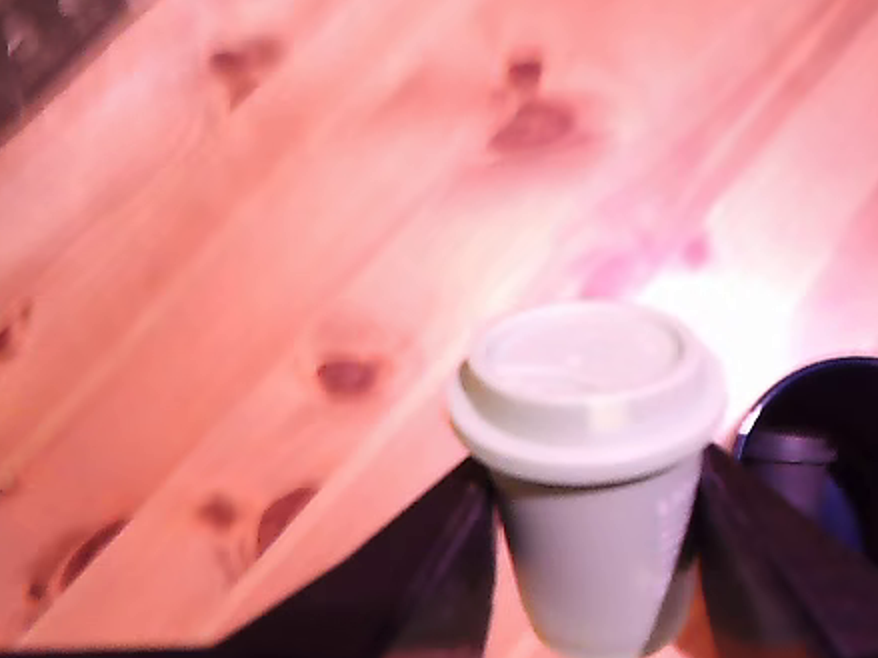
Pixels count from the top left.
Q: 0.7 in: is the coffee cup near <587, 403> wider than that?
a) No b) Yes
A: b
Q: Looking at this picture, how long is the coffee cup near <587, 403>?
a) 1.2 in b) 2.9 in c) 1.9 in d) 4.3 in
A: c
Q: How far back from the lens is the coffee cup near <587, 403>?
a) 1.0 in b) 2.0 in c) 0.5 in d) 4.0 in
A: d
